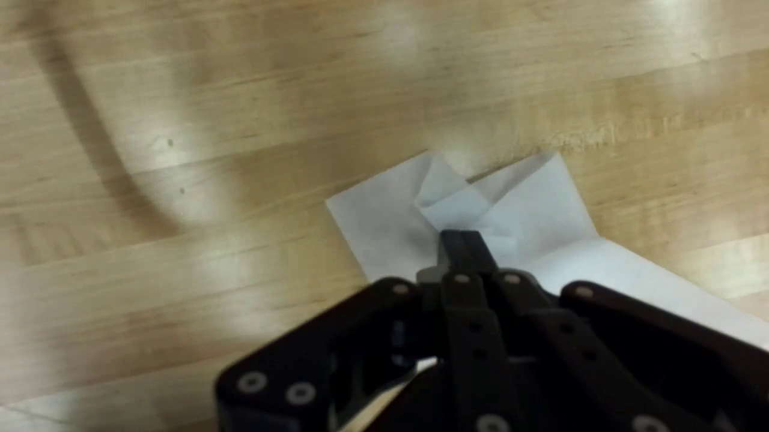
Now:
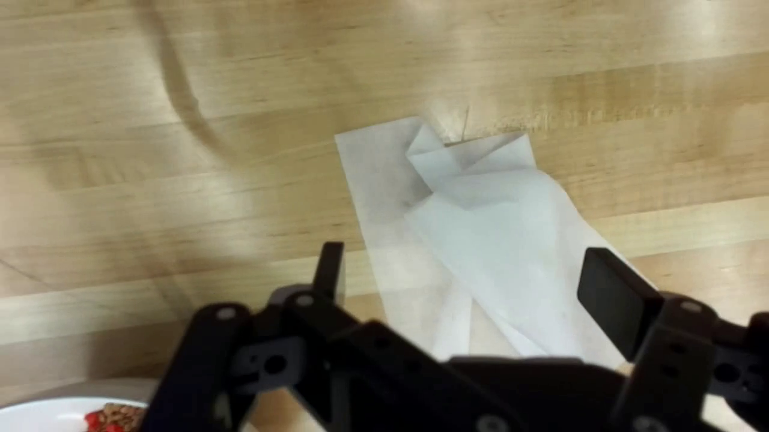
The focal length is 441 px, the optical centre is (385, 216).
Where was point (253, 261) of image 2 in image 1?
[253, 342]
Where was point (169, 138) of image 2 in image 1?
[136, 194]
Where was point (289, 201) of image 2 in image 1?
[296, 262]
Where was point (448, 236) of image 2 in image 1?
hidden
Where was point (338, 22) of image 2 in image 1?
[344, 31]
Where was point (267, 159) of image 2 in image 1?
[264, 210]
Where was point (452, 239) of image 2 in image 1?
hidden
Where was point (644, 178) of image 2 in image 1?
[740, 195]
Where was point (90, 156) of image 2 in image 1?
[34, 225]
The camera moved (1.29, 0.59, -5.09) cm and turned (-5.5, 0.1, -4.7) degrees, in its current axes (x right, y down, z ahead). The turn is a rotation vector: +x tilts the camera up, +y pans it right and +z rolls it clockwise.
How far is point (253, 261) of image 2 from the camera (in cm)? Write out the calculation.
Same point in image 1: (253, 342)
Lens distortion: small
Without the rotation = (253, 342) rotated by (5.5, -0.1, 4.7) degrees = (247, 286)
Parallax in y = 286 - 261 = 25 px
Pixels from centre = 286 - 216 = 70 px
Depth = (focal length · move down - pixels from centre · move ahead) / parallax = (441 · 0.59 - 70 · (-5.09)) / 25 = (260.19 - (-356.3)) / 25 = 616.49 / 25 = 24.7 cm
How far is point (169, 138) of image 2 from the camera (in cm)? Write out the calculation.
Same point in image 1: (136, 194)
Lens distortion: small
Without the rotation = (136, 194) rotated by (5.5, -0.1, 4.7) degrees = (136, 130)
Parallax in x = 136 - 169 = -33 px
Pixels from centre = 136 - 385 = -249 px
Depth = (focal length · move right - pixels from centre · move ahead) / parallax = (441 · 1.29 - (-249) · (-5.09)) / (-33) = (568.89 - 1267.41) / (-33) = -698.52 / (-33) = 21.2 cm
